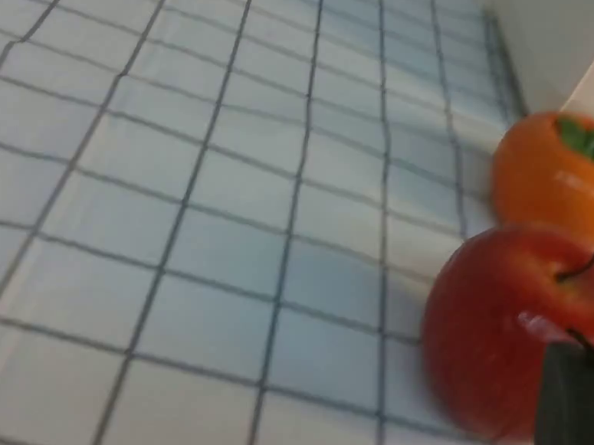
1. Depth estimate for the spot at x=470, y=18, please. Answer in cm. Answer in a sentence.
The z-distance from the camera to the spot at x=470, y=18 is 58.5cm.
2. Distance from camera to the spot at x=488, y=84: does it exceed 90cm? Return a boolean.
false
3. How much distance separates the camera from the red apple at x=516, y=325? Answer in cm. Tell me briefly.
The red apple at x=516, y=325 is at a depth of 22.7cm.
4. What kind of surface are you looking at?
It is a pale, whitish surface crossed by dark grid lines, like tiles or a checked cloth.
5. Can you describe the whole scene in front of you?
Most of the view is a pale surface marked with a grid of dark lines, and it is empty on the left and in the middle. On the right are a round red fruit with a dark stem and, behind it, an orange fruit with a green patch. A dark object pokes in at the lower right, and something plain and pale stands in the upper right corner.
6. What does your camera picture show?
It shows a shiny red fruit that looks like an apple and an orange fruit with some green on it, both at the right side of a pale surface with a dark grid.
7. From the red apple at x=516, y=325, how far is the spot at x=488, y=84? Answer in cm. Answer in a sentence.
The actual distance between the red apple at x=516, y=325 and the spot at x=488, y=84 is close to 31.2cm.
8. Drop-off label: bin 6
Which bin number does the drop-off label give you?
The label says bin 6.
